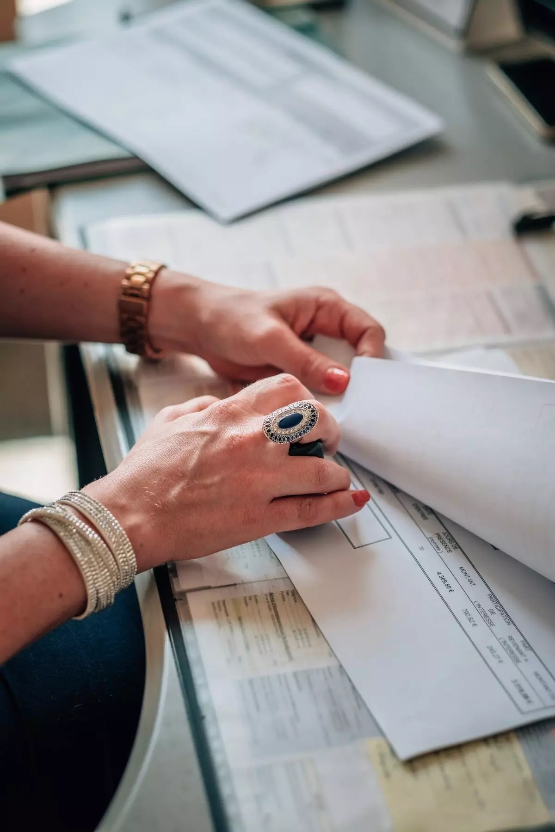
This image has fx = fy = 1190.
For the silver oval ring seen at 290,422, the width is 2 centimeters.
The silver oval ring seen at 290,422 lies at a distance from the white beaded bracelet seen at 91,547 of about 12 centimeters.
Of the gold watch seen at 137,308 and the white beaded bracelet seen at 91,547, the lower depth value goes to the white beaded bracelet.
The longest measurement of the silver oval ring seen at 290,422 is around 3 centimeters.
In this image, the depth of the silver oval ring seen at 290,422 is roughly 64 centimeters.
